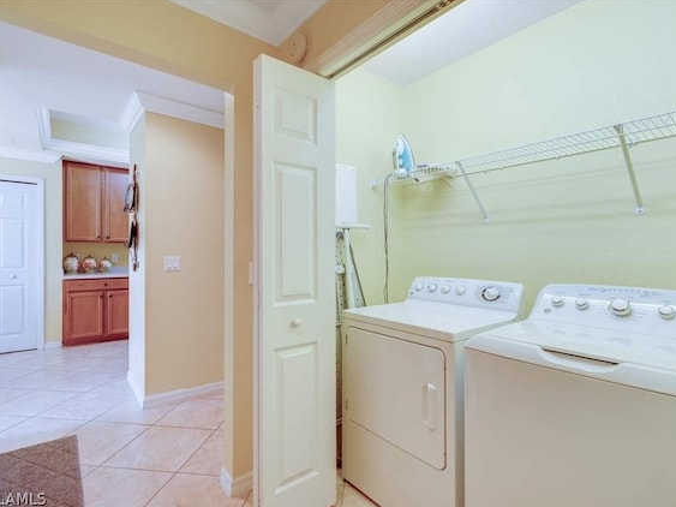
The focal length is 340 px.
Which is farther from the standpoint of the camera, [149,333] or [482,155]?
[149,333]

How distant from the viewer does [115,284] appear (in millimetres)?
4655

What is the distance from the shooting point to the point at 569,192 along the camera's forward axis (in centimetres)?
172

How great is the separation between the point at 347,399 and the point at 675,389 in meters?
1.29

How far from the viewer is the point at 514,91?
1.92 m

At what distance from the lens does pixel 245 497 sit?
5.66 ft

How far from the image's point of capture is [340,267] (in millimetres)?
2055

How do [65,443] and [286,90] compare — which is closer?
[286,90]

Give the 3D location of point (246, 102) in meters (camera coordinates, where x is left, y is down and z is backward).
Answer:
(0.45, -0.74, -1.70)

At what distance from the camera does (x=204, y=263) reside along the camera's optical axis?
2.99m

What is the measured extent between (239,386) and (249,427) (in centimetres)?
23

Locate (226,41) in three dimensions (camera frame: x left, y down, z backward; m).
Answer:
(0.52, -1.00, -1.62)

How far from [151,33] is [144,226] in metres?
1.63

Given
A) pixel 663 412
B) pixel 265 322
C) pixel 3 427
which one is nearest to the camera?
pixel 663 412

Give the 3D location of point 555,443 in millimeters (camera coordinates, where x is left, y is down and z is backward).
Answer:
(-653, 571, -1016)

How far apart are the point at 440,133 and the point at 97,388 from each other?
355 cm

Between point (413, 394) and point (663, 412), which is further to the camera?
point (413, 394)

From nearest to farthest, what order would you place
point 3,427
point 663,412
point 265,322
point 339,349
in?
point 663,412, point 265,322, point 339,349, point 3,427

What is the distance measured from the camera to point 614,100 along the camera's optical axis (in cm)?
158

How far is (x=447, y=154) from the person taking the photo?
2.26 metres

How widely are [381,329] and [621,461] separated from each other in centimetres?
91

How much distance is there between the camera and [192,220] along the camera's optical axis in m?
2.91

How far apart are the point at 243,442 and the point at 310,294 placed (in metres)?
0.90
